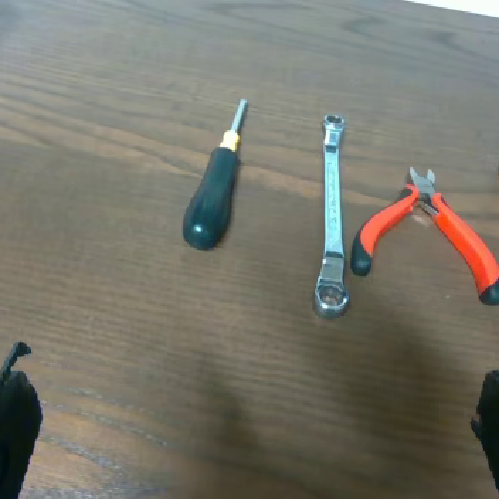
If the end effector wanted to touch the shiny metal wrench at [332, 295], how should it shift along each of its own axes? 4.1 centimetres to the right, 5.7 centimetres down, 14.0 centimetres forward
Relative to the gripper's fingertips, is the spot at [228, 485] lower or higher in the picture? lower
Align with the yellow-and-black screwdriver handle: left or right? left
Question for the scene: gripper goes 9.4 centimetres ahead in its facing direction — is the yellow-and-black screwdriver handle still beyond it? yes
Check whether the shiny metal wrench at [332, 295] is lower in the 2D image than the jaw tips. no
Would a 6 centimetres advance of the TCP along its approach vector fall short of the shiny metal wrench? yes
